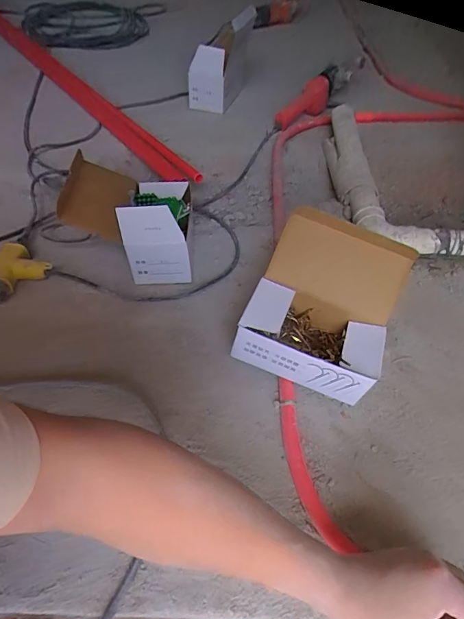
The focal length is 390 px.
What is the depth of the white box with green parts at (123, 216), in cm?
67.6
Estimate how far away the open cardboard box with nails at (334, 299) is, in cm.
51.6
